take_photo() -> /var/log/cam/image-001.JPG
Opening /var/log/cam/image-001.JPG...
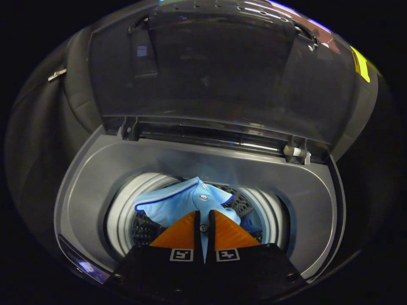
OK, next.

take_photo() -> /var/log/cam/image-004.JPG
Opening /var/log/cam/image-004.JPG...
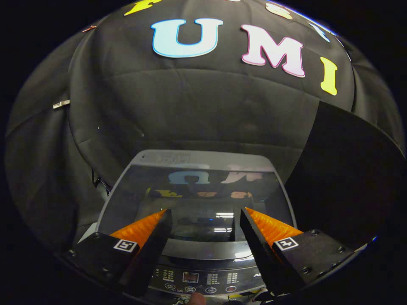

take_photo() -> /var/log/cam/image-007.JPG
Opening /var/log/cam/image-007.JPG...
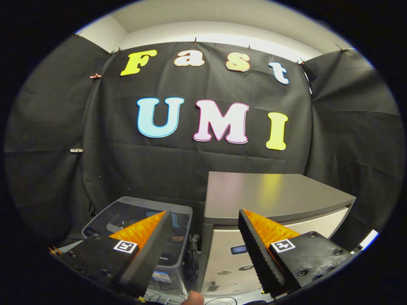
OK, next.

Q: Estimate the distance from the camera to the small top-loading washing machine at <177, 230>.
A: 0.40 m
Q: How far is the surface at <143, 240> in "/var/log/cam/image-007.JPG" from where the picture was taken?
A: 0.08 m
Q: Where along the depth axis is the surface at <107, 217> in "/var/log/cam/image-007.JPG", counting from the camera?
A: 0.39 m
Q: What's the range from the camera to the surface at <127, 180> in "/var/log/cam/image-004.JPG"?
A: 0.28 m
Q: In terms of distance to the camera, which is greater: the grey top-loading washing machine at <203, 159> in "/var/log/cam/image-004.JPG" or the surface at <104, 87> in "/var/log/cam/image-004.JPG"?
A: the surface at <104, 87> in "/var/log/cam/image-004.JPG"
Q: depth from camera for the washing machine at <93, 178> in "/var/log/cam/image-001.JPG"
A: 0.15 m
